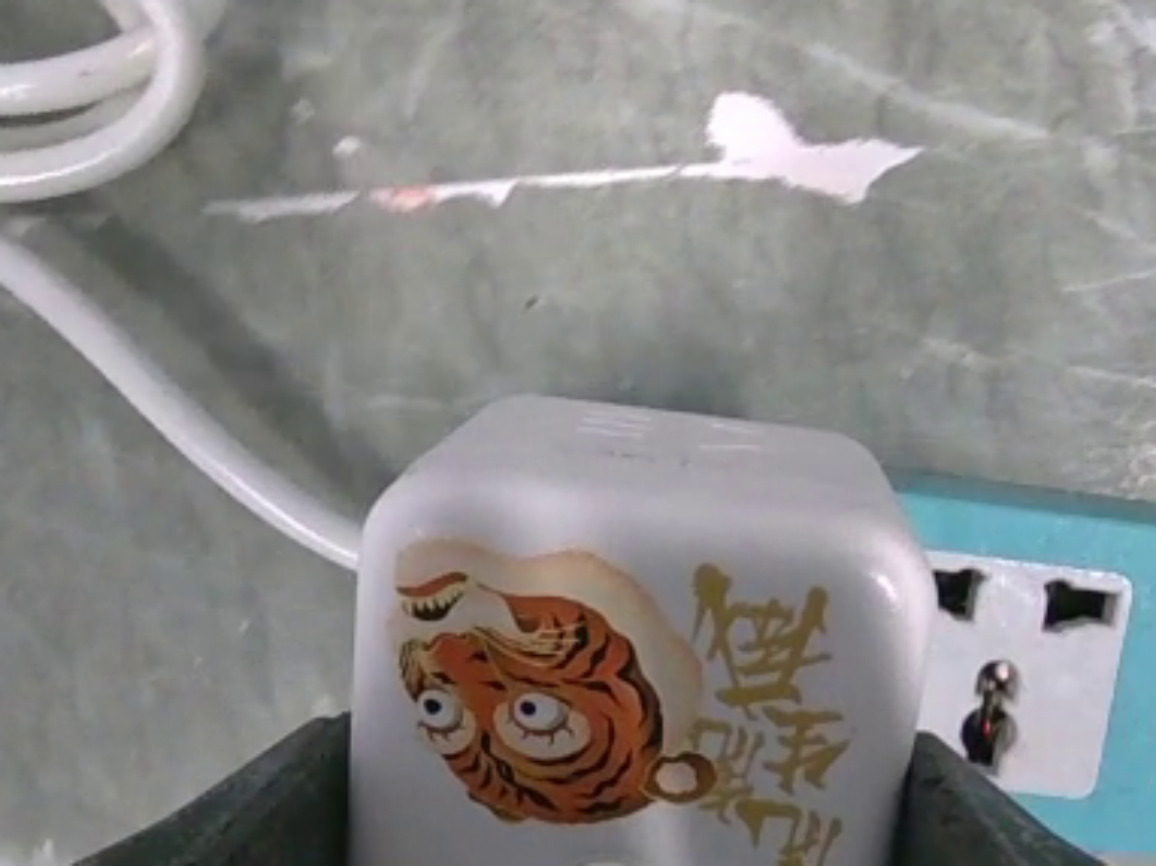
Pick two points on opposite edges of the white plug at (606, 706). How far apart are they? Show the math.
Real size ≈ 5.4 cm
Opposite edges: (354, 675), (910, 744)
Size in pixels = √((910 − 354)² + (744 − 675)²) = 560 px
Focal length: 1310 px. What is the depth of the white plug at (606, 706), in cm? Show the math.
Depth = focal length × real size / size in pixels = 1310 × 5.4 / 560 = 12.6 cm
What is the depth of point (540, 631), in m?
0.123
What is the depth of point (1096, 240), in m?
0.211
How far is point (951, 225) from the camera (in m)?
0.211
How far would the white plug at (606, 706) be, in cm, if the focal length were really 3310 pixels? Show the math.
Depth = focal length × real size / size in pixels = 3310 × 5.4 / 560 = 31.9 cm
